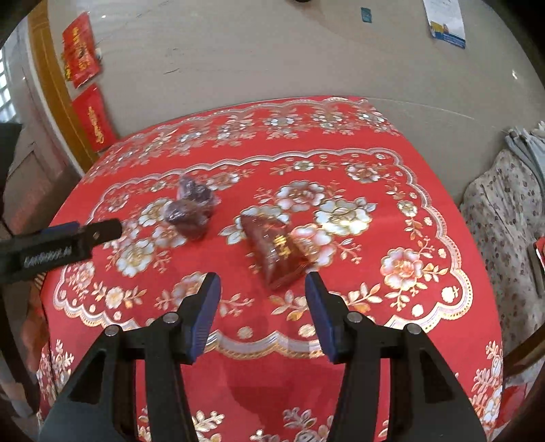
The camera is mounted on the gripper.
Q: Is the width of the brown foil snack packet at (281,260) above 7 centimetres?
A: No.
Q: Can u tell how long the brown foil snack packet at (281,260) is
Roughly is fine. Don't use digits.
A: Seven centimetres.
